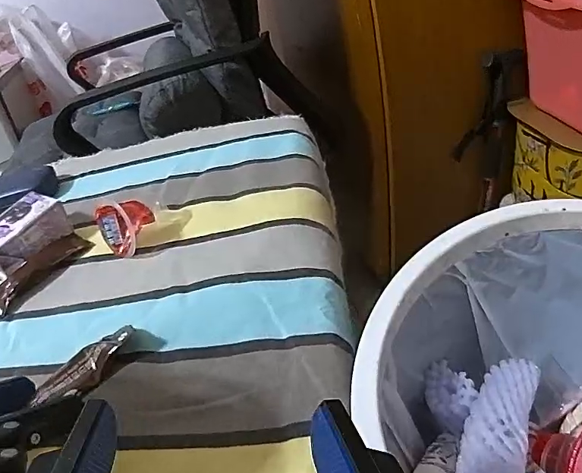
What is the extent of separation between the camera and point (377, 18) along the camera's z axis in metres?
0.580

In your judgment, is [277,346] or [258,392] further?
[277,346]

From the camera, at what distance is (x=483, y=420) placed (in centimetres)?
20.6

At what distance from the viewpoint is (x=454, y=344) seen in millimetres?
275

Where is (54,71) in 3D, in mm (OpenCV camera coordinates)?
(-568, -432, 1010)

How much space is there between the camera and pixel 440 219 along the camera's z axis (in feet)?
2.625

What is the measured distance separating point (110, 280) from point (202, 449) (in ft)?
0.500

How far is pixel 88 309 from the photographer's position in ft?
0.899

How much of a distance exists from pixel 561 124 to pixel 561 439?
0.556 m

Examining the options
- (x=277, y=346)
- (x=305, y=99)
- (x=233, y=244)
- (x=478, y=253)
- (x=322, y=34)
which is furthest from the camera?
(x=322, y=34)

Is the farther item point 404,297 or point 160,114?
point 160,114

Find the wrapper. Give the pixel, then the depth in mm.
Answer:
(88, 367), 221 mm

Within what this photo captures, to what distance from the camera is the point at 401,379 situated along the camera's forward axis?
230mm

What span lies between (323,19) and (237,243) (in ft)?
1.753

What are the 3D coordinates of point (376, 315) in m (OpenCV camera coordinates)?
(0.042, 0.037, 0.223)

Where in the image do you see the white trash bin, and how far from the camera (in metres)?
[380, 340], 0.210 metres

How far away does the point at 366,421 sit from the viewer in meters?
0.177

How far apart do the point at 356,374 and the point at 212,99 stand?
482mm

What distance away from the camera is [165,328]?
0.816 feet
